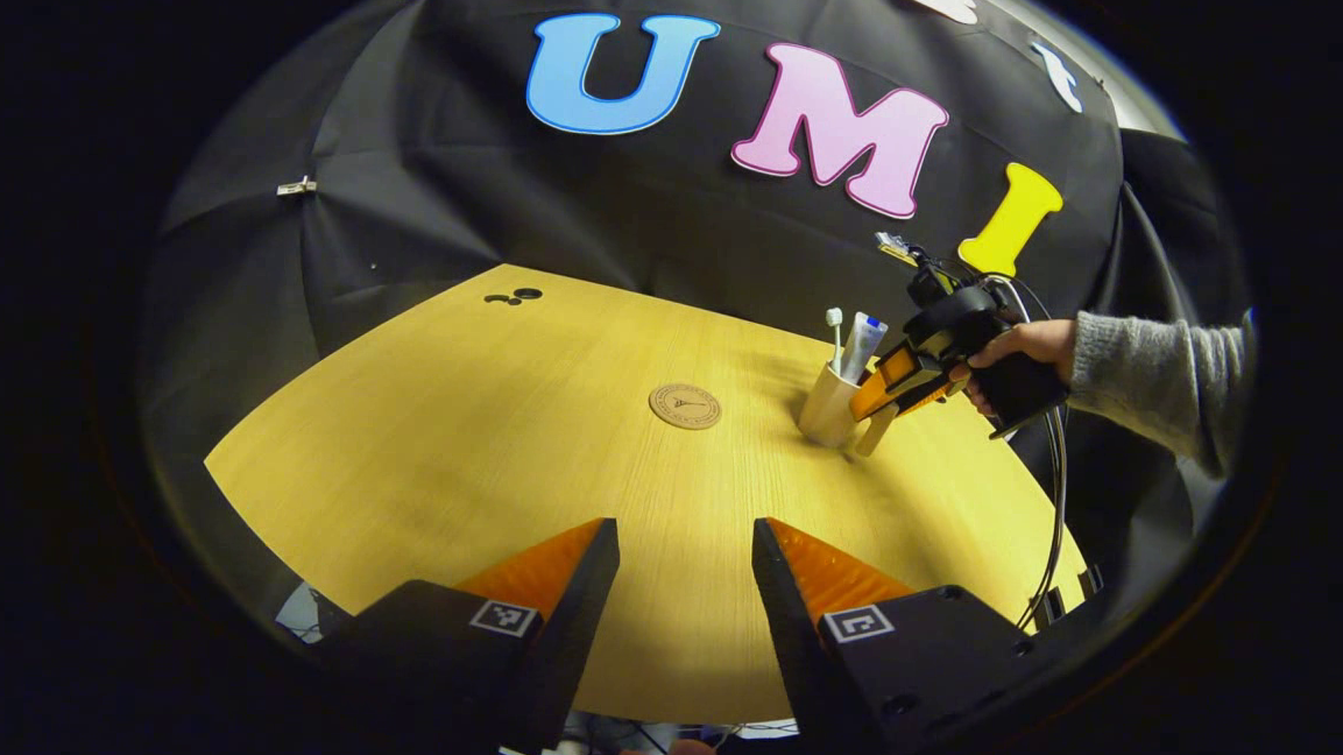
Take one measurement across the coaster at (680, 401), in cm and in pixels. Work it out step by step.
Actual size: about 8.8 cm
Edges: (650, 406), (719, 406)
Size in pixels = 719 - 650 = 69 px
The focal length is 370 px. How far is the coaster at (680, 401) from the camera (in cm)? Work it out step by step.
Distance = focal length * actual size / size in pixels = 370 * 8.8 / 69 = 47.2 cm
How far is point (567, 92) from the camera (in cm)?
44.9
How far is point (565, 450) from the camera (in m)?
0.333
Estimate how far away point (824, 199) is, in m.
0.579
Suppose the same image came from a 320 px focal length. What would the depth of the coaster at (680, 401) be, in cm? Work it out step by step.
Distance = focal length * actual size / size in pixels = 320 * 8.8 / 69 = 40.8 cm
